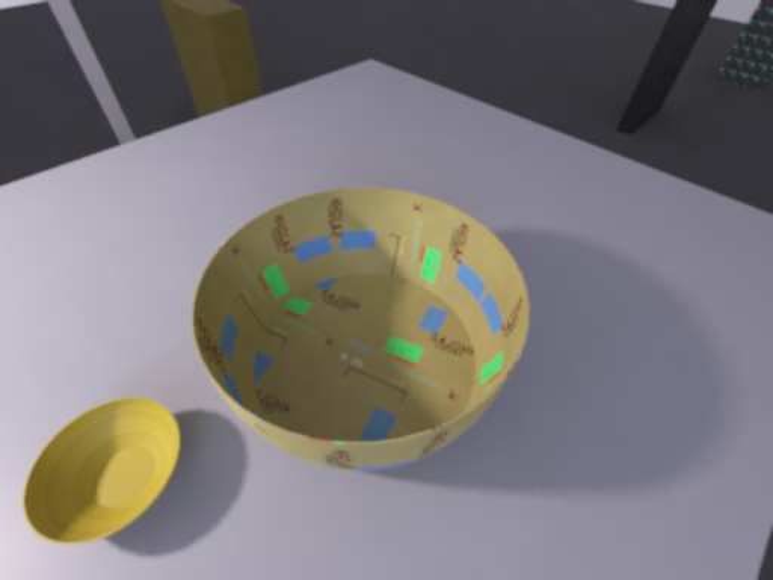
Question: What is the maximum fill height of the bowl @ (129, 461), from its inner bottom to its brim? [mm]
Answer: ~25 mm.

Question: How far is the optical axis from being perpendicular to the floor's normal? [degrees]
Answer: ~48°.

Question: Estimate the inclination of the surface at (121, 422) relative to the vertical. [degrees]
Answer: ~45°.

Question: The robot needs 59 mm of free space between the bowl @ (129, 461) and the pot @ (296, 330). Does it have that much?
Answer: No.

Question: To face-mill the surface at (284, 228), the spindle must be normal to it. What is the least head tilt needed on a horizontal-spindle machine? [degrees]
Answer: ~4°.

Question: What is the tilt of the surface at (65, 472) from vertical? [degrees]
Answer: ~47°.

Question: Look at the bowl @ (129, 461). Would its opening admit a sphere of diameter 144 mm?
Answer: No.

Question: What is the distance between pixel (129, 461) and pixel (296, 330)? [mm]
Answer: ~141 mm.

